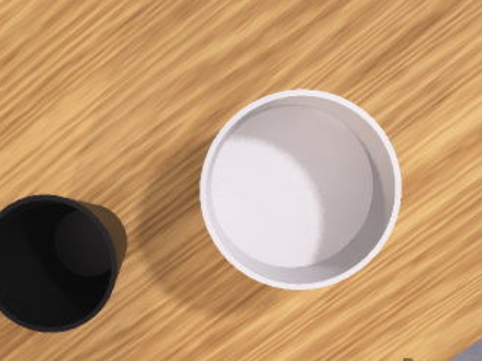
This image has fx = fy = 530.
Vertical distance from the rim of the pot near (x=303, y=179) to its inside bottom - 44 mm
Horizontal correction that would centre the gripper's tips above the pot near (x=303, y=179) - 54 mm
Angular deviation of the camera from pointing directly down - 2 degrees
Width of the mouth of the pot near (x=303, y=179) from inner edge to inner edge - 105 mm
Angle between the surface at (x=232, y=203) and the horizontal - 0 degrees
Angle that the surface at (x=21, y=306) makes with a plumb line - 8 degrees
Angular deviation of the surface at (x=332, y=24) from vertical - 90 degrees
